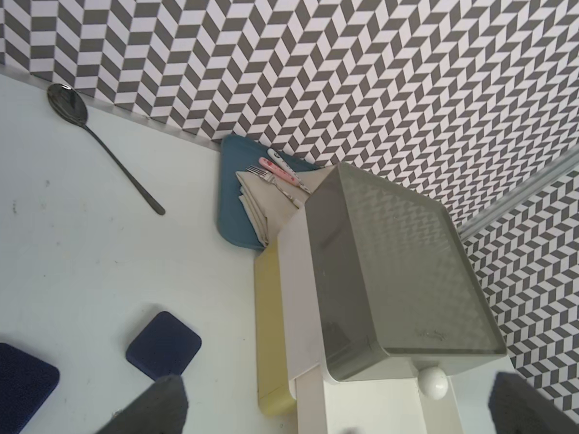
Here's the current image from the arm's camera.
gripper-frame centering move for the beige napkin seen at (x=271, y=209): Left: 79 millimetres, down: 160 millimetres.
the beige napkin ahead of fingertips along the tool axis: 390 millimetres.
